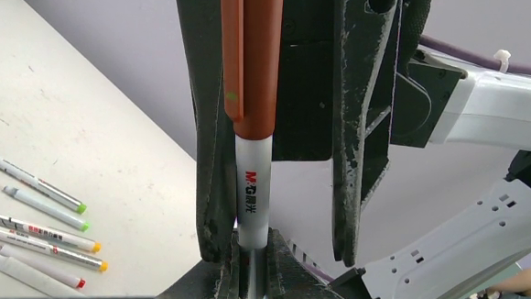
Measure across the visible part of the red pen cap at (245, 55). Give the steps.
Actual span: about 1.3 cm
Endpoints: (222, 55), (278, 55)
Span in pixels = 278 - 222 = 56 px
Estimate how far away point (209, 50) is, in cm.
11.1
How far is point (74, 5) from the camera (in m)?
0.673
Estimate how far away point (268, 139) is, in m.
0.095
